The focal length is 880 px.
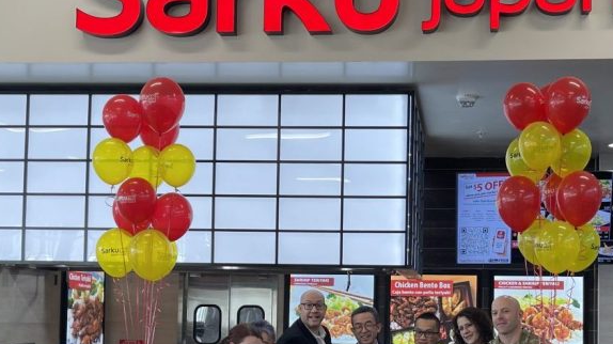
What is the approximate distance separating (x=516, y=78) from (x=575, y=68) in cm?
41

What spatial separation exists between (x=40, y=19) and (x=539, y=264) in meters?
3.49

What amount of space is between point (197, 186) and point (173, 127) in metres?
0.95

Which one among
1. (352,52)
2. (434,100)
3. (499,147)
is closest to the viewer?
(352,52)

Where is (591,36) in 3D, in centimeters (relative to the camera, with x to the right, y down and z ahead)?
(170, -81, 517)

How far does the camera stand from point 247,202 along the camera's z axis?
20.3 feet

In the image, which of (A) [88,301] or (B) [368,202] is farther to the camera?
(A) [88,301]

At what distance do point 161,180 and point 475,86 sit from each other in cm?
220

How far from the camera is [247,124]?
6217 mm

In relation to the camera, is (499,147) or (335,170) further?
(499,147)

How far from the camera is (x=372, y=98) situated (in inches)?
240

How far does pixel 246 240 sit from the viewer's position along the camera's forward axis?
6.14m

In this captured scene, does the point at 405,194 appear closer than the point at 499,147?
Yes

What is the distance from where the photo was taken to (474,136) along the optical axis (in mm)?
8273

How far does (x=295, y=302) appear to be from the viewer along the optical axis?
10705 millimetres

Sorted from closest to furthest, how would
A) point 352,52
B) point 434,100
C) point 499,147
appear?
1. point 352,52
2. point 434,100
3. point 499,147

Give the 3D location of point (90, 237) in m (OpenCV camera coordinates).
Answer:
(-1.49, 0.46, 6.26)

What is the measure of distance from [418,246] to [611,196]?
254 centimetres

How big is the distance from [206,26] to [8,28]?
51.3 inches

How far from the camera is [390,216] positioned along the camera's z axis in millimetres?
6017

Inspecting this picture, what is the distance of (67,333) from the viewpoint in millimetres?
8648

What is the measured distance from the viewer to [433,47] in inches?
210

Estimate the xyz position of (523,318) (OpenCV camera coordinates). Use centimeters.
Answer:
(241, 163, 959)
